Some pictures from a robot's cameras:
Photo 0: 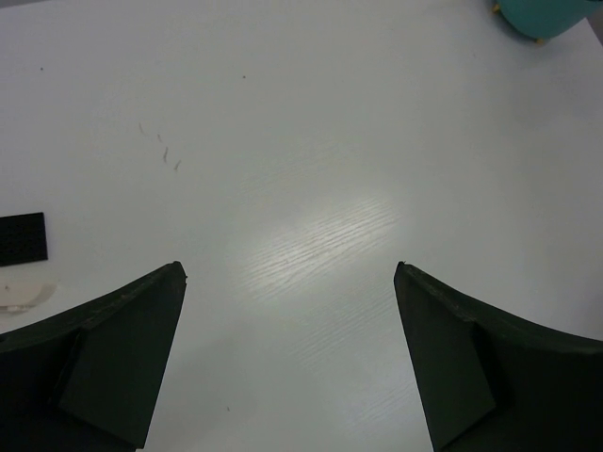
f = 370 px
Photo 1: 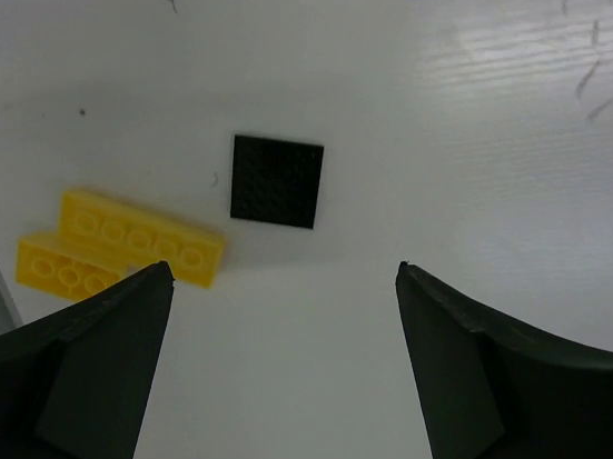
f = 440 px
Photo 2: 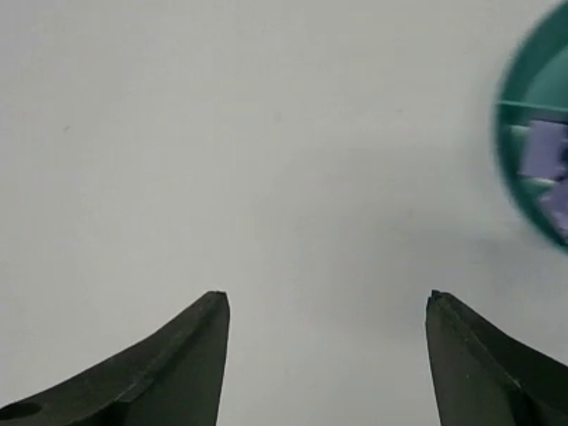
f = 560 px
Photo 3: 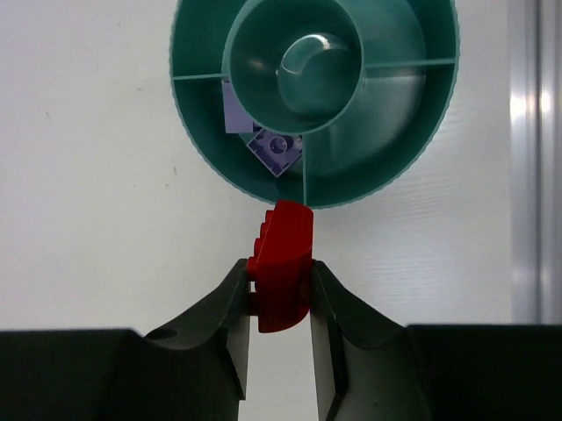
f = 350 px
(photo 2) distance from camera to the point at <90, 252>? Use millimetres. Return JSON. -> {"estimate_mm": 544}
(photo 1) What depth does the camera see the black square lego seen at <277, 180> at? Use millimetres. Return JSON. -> {"estimate_mm": 239}
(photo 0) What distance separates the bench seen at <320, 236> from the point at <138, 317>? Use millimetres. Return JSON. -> {"estimate_mm": 326}
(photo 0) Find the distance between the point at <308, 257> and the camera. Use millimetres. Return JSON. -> {"estimate_mm": 420}
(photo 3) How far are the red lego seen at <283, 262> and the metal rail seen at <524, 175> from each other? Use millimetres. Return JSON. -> {"estimate_mm": 230}
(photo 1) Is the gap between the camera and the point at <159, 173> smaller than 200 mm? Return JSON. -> {"estimate": false}
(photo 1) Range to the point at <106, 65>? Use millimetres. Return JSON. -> {"estimate_mm": 224}
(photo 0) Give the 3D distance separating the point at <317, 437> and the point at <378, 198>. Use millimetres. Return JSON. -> {"estimate_mm": 277}
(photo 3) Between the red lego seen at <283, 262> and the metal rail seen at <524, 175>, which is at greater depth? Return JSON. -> {"estimate": "metal rail"}
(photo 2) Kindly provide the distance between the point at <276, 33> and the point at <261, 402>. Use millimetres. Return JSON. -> {"estimate_mm": 296}
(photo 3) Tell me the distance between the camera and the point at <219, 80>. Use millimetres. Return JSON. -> {"estimate_mm": 219}
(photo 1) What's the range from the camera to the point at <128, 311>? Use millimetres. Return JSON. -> {"estimate_mm": 112}
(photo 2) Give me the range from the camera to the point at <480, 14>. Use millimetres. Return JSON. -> {"estimate_mm": 373}
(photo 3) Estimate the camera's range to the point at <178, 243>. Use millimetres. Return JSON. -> {"estimate_mm": 331}
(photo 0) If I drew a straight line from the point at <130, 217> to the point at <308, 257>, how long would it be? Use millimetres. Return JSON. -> {"estimate_mm": 194}
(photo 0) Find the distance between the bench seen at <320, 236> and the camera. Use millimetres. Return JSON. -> {"estimate_mm": 429}
